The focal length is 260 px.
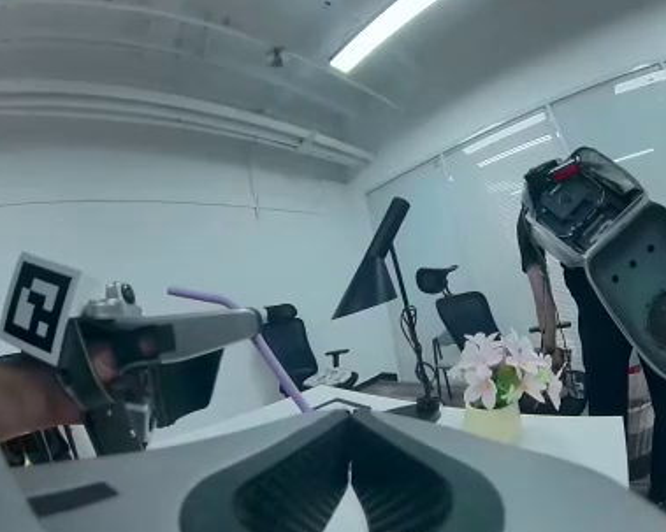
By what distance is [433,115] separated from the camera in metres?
2.546

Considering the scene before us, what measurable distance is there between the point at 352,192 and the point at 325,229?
0.778 metres

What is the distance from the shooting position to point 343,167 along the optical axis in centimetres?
358.5

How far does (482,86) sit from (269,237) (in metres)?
2.591

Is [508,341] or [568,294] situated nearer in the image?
[508,341]

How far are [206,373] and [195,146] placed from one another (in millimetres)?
2902

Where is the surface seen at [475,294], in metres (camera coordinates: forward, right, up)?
(1.526, 0.896, -0.170)

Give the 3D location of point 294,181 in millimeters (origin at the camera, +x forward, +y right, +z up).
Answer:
(3049, -456, 983)

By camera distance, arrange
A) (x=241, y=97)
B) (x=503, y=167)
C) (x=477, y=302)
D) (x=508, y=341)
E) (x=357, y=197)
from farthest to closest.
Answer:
1. (x=357, y=197)
2. (x=241, y=97)
3. (x=503, y=167)
4. (x=477, y=302)
5. (x=508, y=341)

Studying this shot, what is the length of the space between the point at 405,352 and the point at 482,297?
1.526 metres

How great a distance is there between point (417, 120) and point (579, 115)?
1.639m

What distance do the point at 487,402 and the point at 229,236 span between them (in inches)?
97.82

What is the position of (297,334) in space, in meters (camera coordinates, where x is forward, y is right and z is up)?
(2.417, -0.333, -0.635)

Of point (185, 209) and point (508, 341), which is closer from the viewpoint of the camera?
point (508, 341)

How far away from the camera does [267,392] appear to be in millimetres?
2261

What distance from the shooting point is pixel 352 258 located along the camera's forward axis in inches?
126.42

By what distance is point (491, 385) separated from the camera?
0.341 m

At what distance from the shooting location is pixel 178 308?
2.033 metres

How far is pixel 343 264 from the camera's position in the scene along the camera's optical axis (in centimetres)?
311.1

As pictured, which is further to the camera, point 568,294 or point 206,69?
point 206,69

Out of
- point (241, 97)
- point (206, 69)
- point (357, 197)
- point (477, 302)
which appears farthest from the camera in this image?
point (357, 197)

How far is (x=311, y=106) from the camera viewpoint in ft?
10.009

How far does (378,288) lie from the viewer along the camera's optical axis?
0.548 metres
